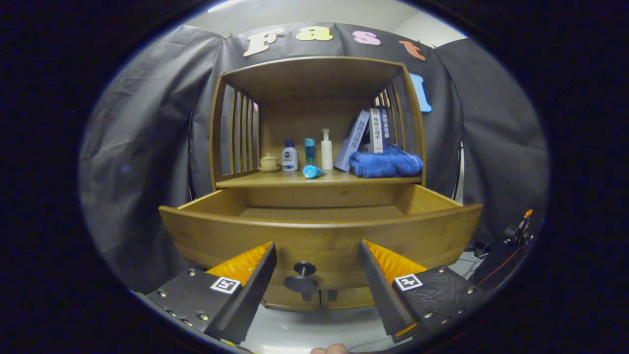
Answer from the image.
Is the point at (454, 183) further back in the scene than the point at (243, 73)?
=> yes
If I'm looking through this camera, how far away is the point at (269, 109)? Tell me briefly.
=> I'd estimate 643 mm.
dist the point at (256, 296) to the point at (454, 183)? Tell me briefly.
=> About 1112 mm, straight-line.
what is distance of the point at (280, 200) to the camera
Tell me briefly.
=> It's roughly 480 mm from the lens.
depth from camera for the point at (288, 207)
Tell me briefly.
=> Maybe 488 mm.
How far does the camera sit from the point at (256, 296)? Tell me briefly.
=> The camera is 74 mm from the point at (256, 296).
Work out how far the point at (406, 246) is from the camera's viewpoint. Tell me briefly.
=> 150 mm from the camera.
